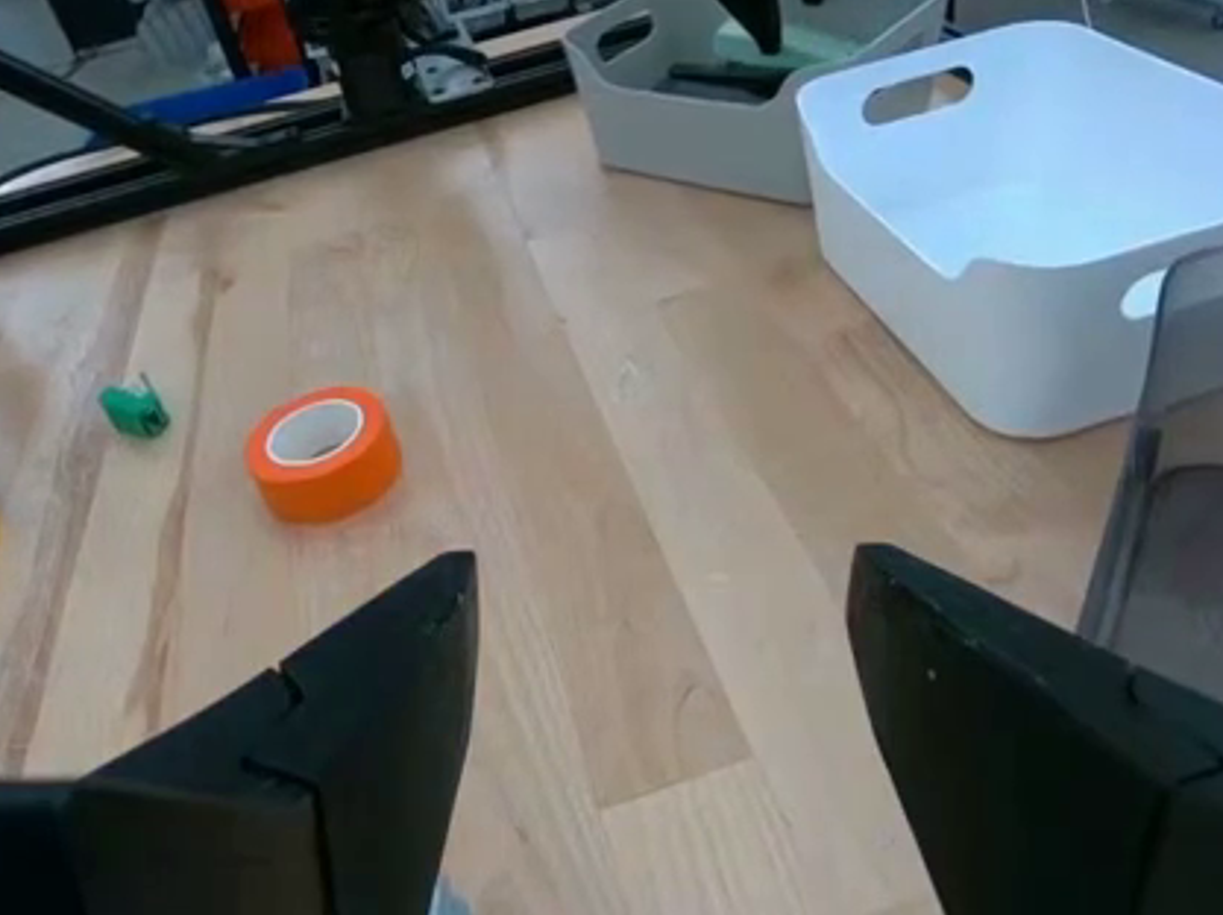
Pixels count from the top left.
Between the white bin located at (1013, 206) and the orange tape roll located at (321, 444), the one that lies farther from the camera is the white bin.
The span of the orange tape roll located at (321, 444) from edge to edge is 6 cm.
